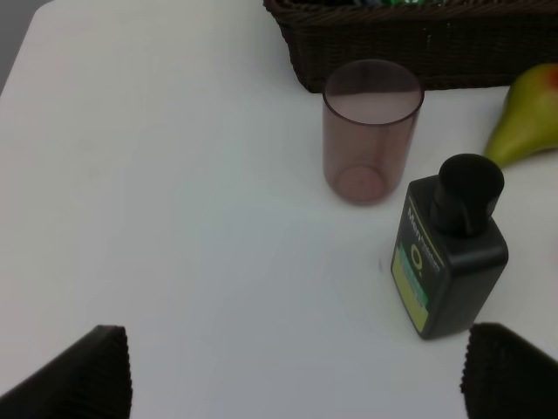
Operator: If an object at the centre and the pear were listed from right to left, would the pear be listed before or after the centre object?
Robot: Before.
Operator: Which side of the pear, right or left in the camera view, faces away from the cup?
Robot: Right.
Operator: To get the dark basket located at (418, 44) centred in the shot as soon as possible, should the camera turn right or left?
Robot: Right.
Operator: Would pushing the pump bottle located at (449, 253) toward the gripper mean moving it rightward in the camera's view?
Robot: No.
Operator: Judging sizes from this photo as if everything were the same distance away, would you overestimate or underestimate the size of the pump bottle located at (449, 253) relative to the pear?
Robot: Overestimate.
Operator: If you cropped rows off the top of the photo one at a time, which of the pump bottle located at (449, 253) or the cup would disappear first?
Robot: The cup.
